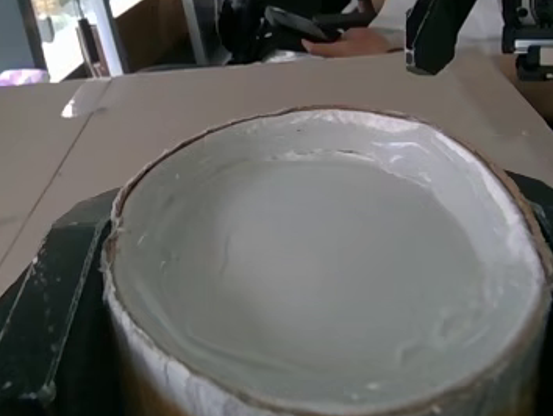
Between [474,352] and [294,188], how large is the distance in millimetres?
31

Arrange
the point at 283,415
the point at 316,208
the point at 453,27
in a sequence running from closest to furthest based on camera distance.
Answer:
the point at 283,415
the point at 316,208
the point at 453,27

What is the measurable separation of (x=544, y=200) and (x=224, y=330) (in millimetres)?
43

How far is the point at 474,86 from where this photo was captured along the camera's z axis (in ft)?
1.849

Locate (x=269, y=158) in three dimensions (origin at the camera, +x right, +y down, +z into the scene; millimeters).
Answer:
(-1, -7, 84)

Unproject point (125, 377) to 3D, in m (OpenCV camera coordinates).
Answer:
(-0.017, 0.019, 0.068)

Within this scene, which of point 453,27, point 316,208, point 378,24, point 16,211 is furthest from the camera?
point 378,24

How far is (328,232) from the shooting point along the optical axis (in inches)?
2.99

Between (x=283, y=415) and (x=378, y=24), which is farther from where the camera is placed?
(x=378, y=24)

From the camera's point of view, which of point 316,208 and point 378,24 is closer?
point 316,208

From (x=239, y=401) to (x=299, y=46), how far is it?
3.144ft

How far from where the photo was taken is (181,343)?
0.063 meters

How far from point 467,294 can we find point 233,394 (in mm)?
27

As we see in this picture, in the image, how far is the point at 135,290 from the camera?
6.7 centimetres

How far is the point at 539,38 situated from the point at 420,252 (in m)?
0.191

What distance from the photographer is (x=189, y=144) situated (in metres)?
0.083

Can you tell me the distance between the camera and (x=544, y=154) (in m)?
0.443

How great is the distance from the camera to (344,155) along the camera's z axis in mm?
84

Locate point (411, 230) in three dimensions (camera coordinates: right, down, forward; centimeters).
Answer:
(1.6, 0.3, 7.5)

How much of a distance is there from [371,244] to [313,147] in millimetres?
18

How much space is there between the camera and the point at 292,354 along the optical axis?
6.4 centimetres

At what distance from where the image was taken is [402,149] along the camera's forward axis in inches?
3.22
